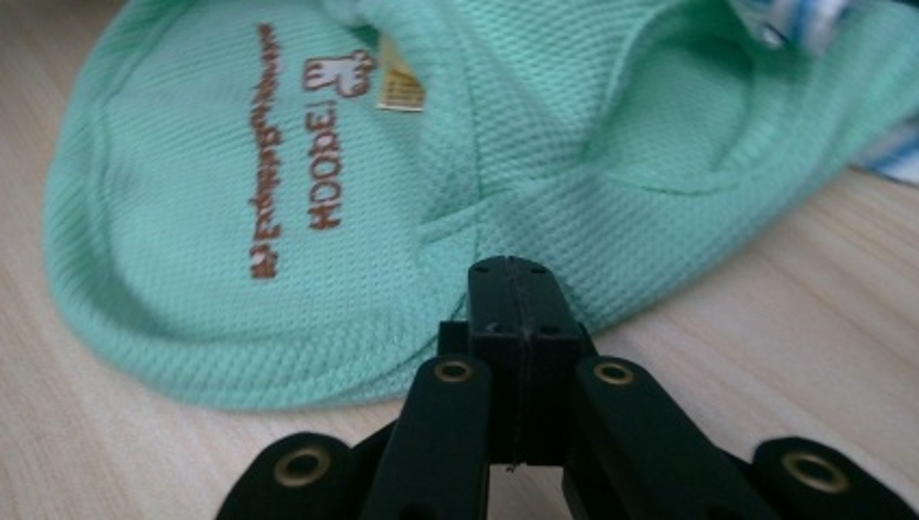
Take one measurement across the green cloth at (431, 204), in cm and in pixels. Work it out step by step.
True span ≈ 20.4 cm
Opposite edges: (46, 204), (792, 204)
Span in the image = 792 − 46 = 746 px
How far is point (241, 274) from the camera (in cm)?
12.8
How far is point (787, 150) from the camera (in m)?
0.098
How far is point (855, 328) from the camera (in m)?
0.106
